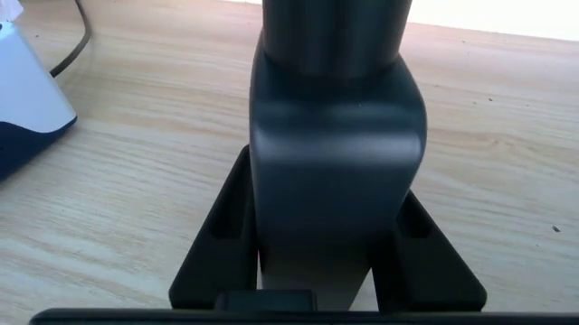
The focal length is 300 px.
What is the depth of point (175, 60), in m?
0.283
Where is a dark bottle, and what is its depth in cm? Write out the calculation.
Location: (338, 113)
Endpoints: (251, 154), (422, 154)
Apparent span = 422 − 251 = 171 px
True span ≈ 3.5 cm
Depth = focal length × true span / apparent span = 300 × 3.5 / 171 = 6.1 cm
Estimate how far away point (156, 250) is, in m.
0.149
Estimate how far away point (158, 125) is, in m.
0.215
